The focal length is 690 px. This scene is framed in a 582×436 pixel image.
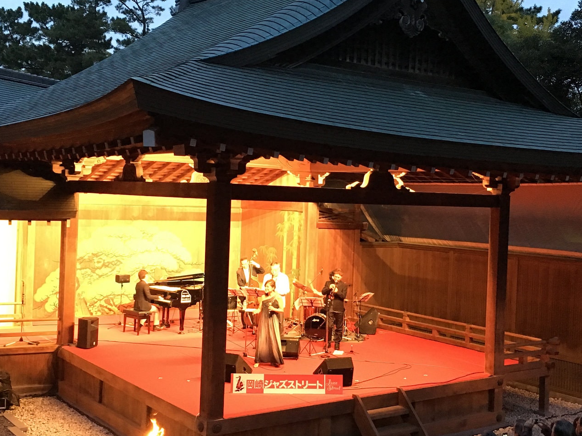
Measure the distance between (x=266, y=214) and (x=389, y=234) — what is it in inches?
107

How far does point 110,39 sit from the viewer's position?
32.8 meters

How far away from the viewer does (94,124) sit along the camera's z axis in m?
6.98

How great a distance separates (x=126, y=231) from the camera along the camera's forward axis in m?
14.5

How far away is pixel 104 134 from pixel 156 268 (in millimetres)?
7895

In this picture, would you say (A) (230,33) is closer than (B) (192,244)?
Yes

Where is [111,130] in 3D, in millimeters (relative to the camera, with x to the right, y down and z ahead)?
(-1805, -880, 7069)

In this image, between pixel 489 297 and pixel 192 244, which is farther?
pixel 192 244

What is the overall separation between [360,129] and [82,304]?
29.4 feet

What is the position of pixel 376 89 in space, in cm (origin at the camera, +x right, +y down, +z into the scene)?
(115, -173, 925)

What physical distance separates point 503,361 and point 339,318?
2747mm

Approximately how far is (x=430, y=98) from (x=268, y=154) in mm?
3480

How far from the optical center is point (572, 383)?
1120 centimetres

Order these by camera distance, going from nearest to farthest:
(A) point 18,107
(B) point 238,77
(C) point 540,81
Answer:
(B) point 238,77
(A) point 18,107
(C) point 540,81

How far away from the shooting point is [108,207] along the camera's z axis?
46.6 feet

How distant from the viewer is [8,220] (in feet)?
39.3

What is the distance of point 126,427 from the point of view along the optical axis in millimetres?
8872

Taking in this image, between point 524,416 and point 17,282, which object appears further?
point 17,282

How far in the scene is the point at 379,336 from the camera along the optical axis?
13.0m

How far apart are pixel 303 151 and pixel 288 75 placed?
189 cm

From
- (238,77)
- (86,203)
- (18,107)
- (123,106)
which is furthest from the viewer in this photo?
(86,203)

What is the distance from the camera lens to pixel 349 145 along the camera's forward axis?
23.4ft

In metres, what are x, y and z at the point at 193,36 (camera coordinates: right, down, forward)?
(-1.75, -3.26, 12.52)
